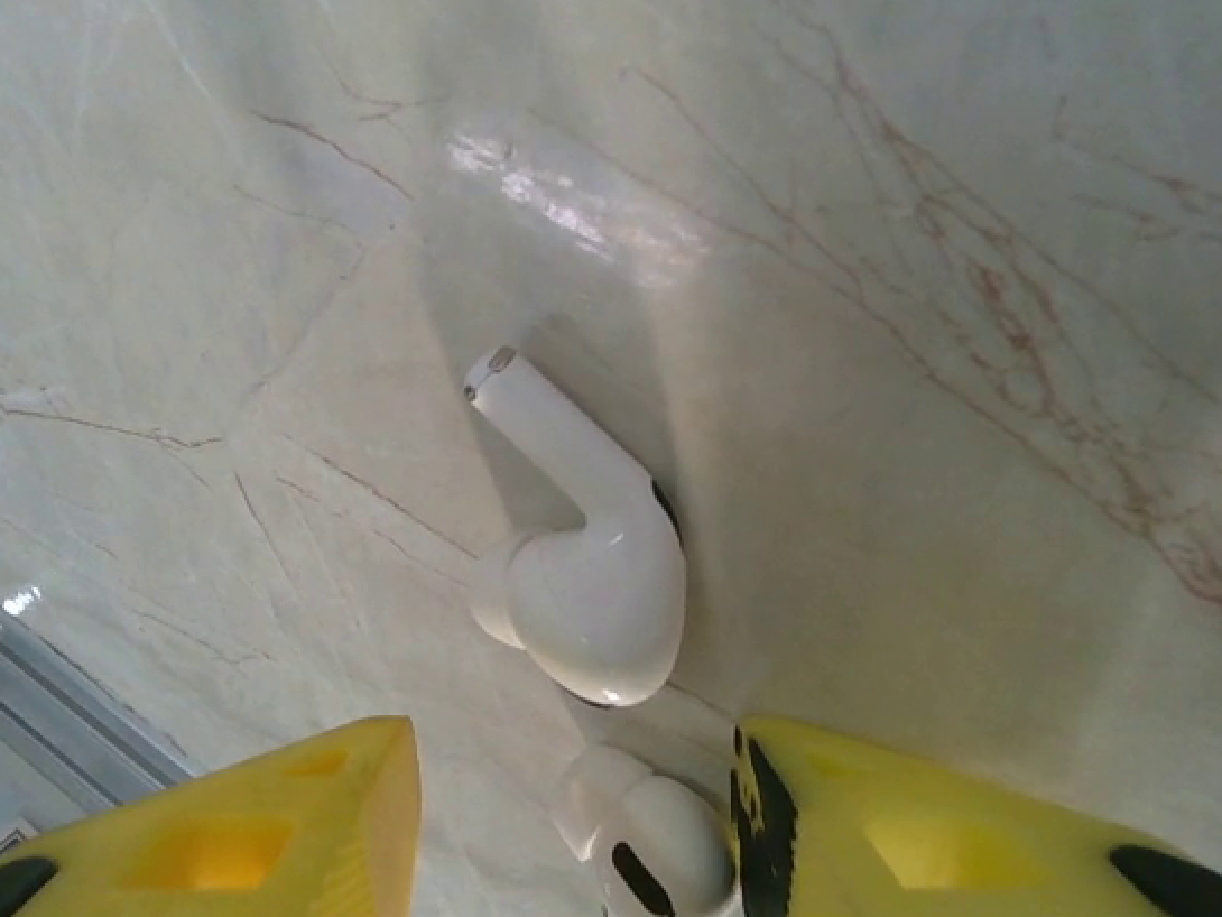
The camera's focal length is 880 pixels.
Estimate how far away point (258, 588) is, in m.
0.125
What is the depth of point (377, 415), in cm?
9.6
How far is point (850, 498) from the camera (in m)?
0.072
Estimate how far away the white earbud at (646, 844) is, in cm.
9.8
